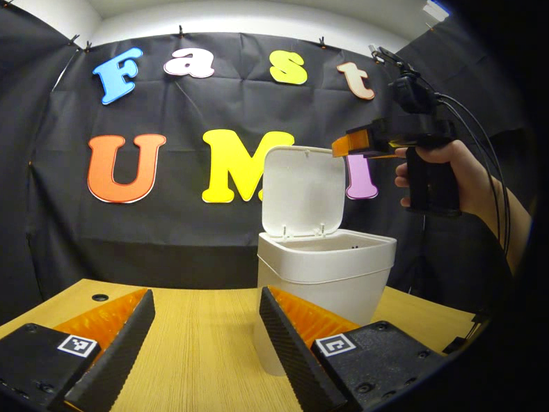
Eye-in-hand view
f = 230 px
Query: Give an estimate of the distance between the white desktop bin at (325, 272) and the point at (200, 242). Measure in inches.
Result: about 21.8 in
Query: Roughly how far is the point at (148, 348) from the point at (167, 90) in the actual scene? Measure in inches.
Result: about 38.5 in
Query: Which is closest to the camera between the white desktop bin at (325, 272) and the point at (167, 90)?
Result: the white desktop bin at (325, 272)
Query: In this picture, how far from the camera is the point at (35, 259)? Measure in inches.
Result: about 16.9 in
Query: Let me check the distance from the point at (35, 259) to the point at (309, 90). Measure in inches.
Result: about 57.1 in
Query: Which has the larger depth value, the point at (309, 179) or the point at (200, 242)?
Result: the point at (200, 242)
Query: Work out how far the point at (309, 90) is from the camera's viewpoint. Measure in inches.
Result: about 36.8 in
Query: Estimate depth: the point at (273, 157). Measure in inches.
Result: about 17.0 in
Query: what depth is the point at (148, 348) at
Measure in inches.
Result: about 11.8 in
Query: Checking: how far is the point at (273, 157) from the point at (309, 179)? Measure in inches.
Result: about 3.6 in
